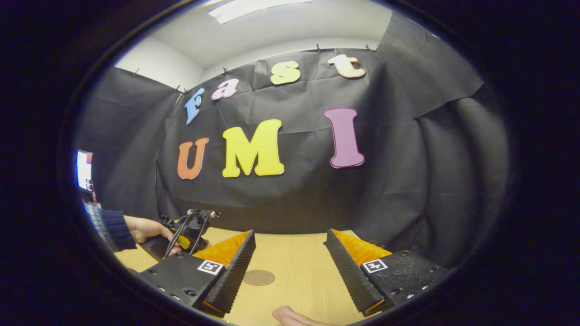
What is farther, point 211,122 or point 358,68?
point 211,122

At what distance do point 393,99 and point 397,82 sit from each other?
162 millimetres

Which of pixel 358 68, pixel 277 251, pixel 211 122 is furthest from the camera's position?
pixel 211 122

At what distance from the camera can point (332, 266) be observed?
34.7 cm

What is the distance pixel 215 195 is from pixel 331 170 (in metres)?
0.658

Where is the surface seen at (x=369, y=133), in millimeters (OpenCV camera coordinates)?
(359, -178, 596)

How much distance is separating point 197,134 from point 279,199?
808 mm

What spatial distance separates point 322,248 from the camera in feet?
1.642

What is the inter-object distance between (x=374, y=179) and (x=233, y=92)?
1098 mm

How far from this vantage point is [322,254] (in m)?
0.443

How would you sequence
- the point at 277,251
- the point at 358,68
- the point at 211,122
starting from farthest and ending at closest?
1. the point at 211,122
2. the point at 358,68
3. the point at 277,251

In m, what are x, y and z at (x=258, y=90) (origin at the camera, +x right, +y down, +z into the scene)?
(-0.228, -0.580, 0.830)

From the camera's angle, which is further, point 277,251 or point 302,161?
point 302,161

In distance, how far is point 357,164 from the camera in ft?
1.967

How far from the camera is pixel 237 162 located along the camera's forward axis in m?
0.761

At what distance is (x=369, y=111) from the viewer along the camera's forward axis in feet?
1.960

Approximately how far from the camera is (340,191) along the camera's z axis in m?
0.632

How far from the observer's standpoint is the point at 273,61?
838mm

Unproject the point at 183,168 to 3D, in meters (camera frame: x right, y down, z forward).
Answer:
(-0.784, 0.009, 0.845)

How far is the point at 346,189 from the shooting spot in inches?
24.68

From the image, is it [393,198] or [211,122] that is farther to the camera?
[211,122]

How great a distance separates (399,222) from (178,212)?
1411 millimetres

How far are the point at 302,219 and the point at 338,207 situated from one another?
0.626 ft
